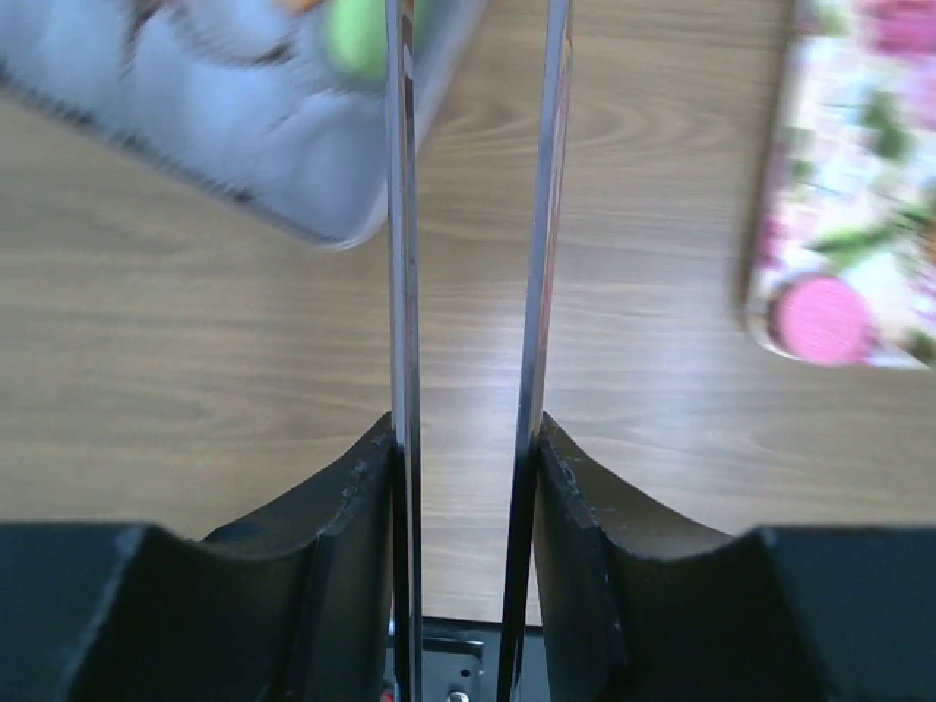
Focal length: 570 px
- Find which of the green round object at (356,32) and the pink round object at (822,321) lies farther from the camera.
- The pink round object
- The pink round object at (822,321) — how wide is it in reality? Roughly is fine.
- 5cm
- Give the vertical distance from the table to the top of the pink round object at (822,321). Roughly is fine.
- 2cm
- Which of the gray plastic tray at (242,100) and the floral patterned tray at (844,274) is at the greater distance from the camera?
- The floral patterned tray
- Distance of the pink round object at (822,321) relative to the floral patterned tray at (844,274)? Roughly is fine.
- 3cm
